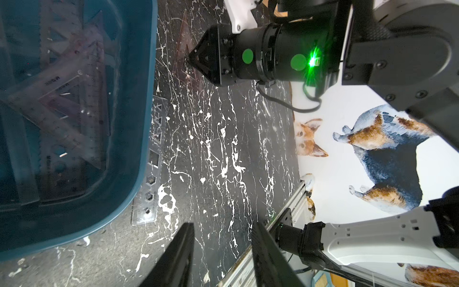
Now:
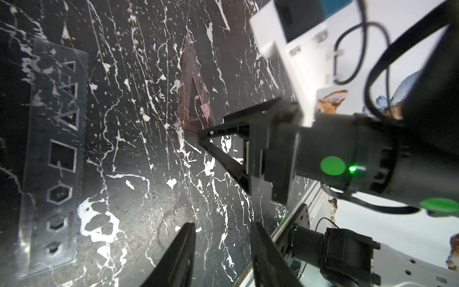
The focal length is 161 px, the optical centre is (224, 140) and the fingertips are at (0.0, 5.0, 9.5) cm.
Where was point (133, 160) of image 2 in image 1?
[183, 163]
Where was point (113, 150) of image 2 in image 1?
[175, 156]
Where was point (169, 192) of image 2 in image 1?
[201, 186]
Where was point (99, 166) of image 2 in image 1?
[168, 165]
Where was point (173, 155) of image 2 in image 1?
[204, 162]
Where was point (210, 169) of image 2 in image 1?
[224, 173]
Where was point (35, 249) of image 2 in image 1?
[140, 210]
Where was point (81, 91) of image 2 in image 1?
[163, 121]
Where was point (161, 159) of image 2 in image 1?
[197, 164]
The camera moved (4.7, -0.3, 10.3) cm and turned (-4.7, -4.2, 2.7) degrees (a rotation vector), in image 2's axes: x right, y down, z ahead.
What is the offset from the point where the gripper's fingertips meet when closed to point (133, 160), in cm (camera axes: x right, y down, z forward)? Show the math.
Match in image 1: (183, 163)
Lens distortion: small
Without the rotation = (183, 163) rotated by (4.7, 4.2, -2.7) degrees = (196, 151)
Disparity in x = 196 - 133 = 63 px
Pixels from centre = 196 - 224 = -28 px
Depth = (focal length * move right - pixels from centre * move ahead) / disparity = (161 * 4.7 - (-28) * 10.3) / 63 = (756.7 - (-288.4)) / 63 = 1045.1 / 63 = 16.6 cm
Right of the camera = (x - centre x) * depth / focal length = (133 - 224) * 16.6 / 161 = -9.4 cm
Down from the camera = (y - centre y) * depth / focal length = (160 - 140) * 16.6 / 161 = 2.1 cm
Offset = (right, down, depth) - fingertips = (-9.4, 2.1, 16.6) - (0.0, 5.0, 9.5) = (-9.4, -2.9, 7.1) cm
Between the fingers? no
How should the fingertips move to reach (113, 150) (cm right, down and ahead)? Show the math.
Match in image 1: (175, 156)
Lens distortion: small
Without the rotation = (175, 156) rotated by (4.7, 4.2, -2.7) degrees = (188, 145)
Disparity in x = 188 - 113 = 75 px
Pixels from centre = 188 - 224 = -36 px
Depth = (focal length * move right - pixels from centre * move ahead) / disparity = (161 * 4.7 - (-36) * 10.3) / 75 = (756.7 - (-370.8)) / 75 = 1127.5 / 75 = 15.0 cm
Right of the camera = (x - centre x) * depth / focal length = (113 - 224) * 15.0 / 161 = -10.3 cm
Down from the camera = (y - centre y) * depth / focal length = (150 - 140) * 15.0 / 161 = 0.9 cm
Offset = (right, down, depth) - fingertips = (-10.3, 0.9, 15.0) - (0.0, 5.0, 9.5) = (-10.3, -4.1, 5.5) cm
Between the fingers? no
